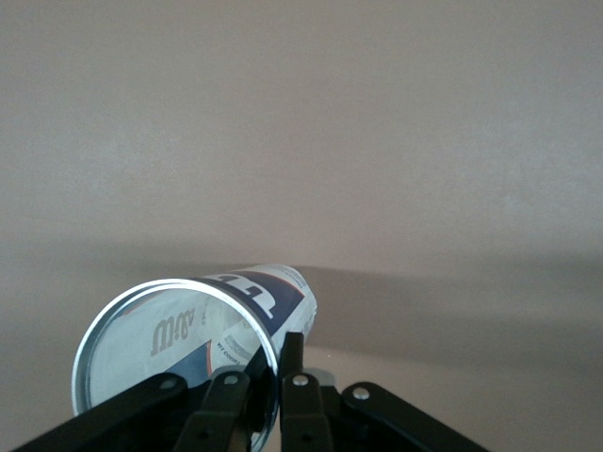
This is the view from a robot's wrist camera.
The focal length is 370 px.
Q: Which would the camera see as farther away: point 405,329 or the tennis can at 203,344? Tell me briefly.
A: Farther: point 405,329
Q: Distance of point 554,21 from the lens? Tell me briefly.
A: About 30.9 centimetres from the camera.
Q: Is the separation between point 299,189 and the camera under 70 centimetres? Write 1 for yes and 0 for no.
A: 1
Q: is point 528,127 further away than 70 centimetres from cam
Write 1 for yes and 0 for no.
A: 0
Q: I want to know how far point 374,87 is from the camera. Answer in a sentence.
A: Point 374,87 sits about 32.6 centimetres away.
